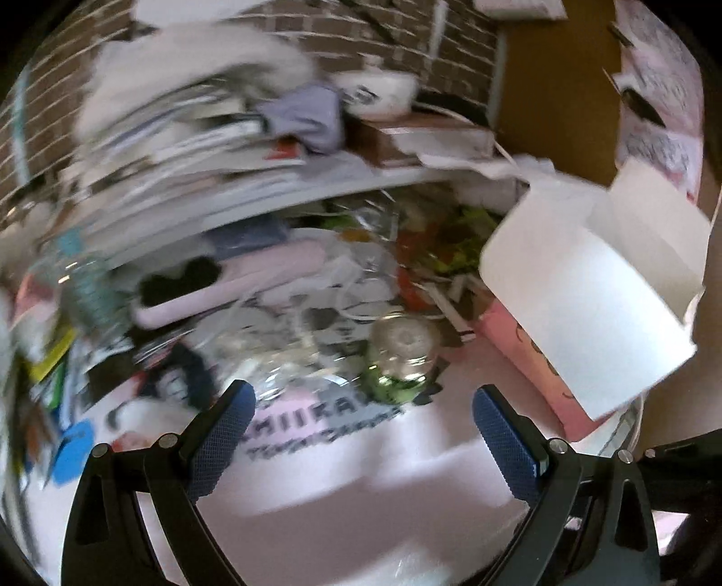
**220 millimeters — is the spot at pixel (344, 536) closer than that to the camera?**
Yes

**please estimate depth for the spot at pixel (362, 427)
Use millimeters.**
Estimated at 167 millimeters.

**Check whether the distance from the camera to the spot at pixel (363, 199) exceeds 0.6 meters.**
No

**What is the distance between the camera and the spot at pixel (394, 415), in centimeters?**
It's about 17.5 centimeters away.

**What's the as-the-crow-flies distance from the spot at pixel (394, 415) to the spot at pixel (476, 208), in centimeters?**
Close to 32.4 centimeters.

